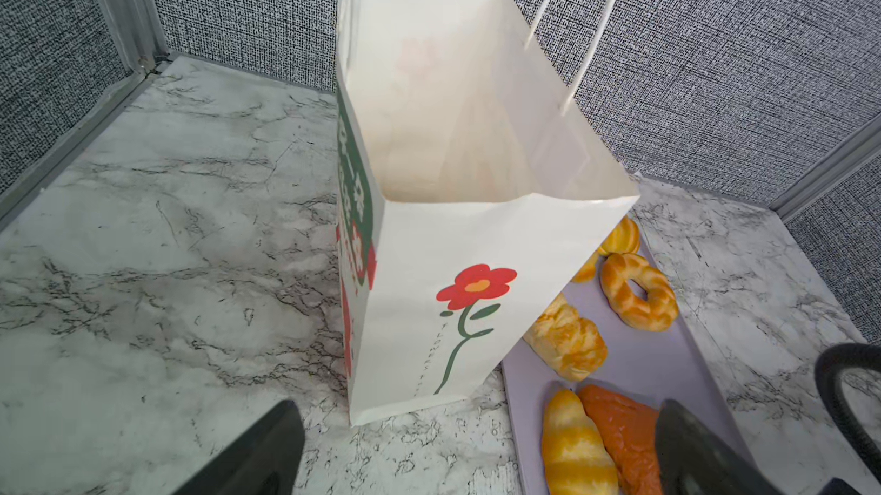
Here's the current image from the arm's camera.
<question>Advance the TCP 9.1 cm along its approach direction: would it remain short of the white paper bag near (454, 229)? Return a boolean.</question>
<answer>false</answer>
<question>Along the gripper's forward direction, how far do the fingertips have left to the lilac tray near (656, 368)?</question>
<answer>The forward distance from the fingertips along the gripper's axis to the lilac tray is 23.5 cm.</answer>
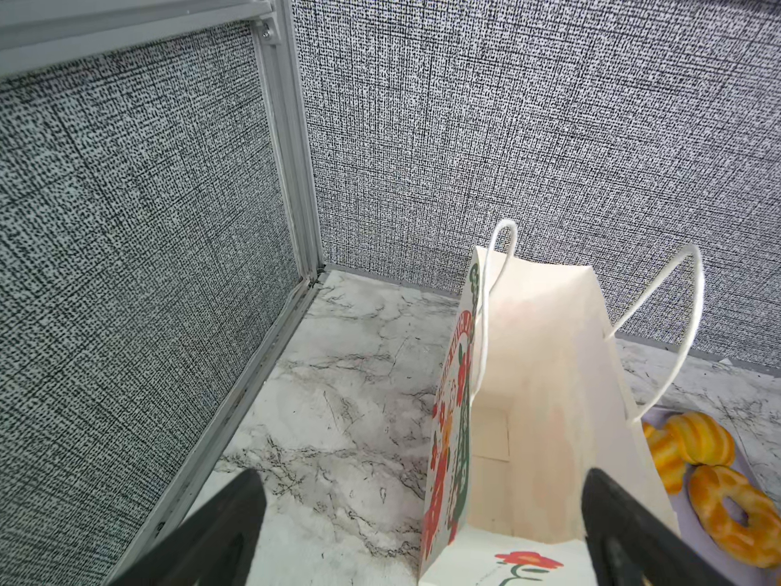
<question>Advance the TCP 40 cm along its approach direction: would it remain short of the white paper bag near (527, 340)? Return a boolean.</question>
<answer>false</answer>
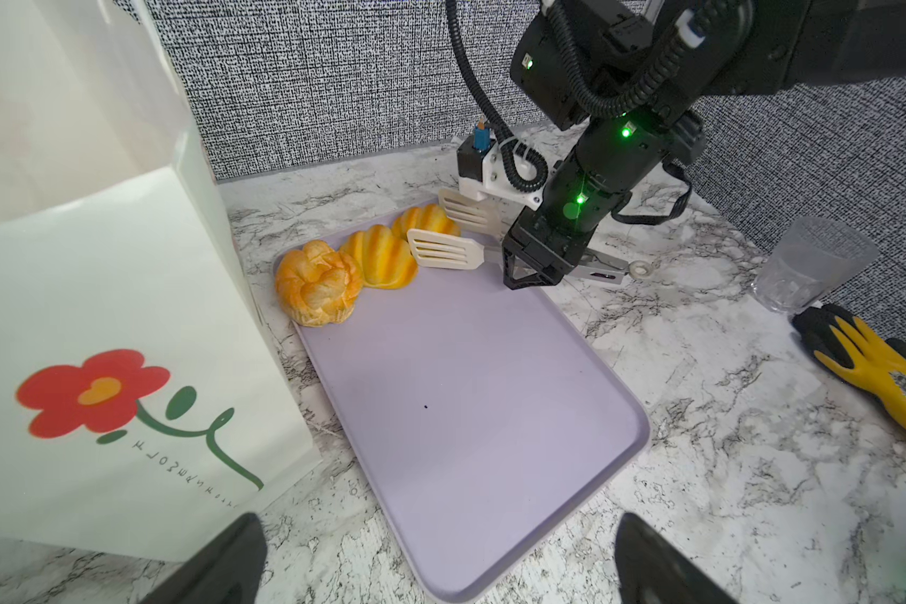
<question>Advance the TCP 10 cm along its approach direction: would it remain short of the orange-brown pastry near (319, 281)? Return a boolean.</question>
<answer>true</answer>
